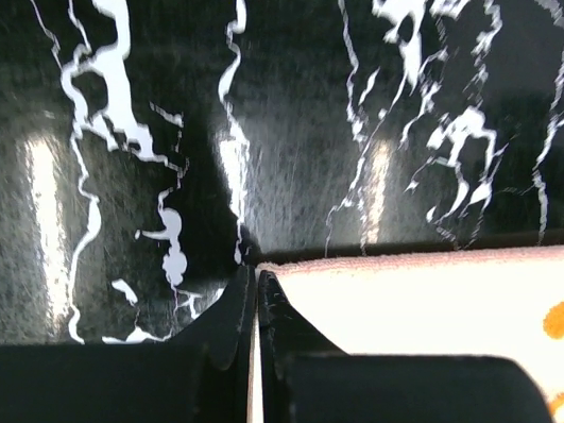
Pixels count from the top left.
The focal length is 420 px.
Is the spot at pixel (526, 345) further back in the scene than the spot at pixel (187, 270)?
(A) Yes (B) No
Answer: A
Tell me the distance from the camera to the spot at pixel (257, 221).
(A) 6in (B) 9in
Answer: A
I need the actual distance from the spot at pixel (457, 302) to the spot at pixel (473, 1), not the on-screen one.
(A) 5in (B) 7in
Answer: A
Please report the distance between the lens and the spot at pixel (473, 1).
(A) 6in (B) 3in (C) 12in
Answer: A
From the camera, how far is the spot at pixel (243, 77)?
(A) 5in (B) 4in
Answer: A
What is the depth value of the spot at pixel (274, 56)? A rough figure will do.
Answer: 5in.
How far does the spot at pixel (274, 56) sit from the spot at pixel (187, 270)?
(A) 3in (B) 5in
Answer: A
